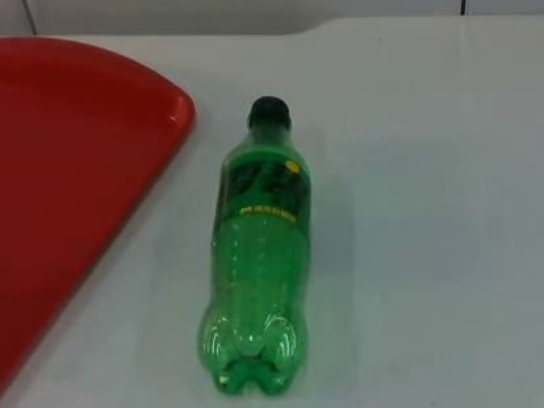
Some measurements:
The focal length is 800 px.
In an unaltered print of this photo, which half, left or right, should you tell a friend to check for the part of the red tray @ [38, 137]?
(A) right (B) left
(B) left
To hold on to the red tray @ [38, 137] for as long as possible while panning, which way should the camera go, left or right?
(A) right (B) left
(B) left
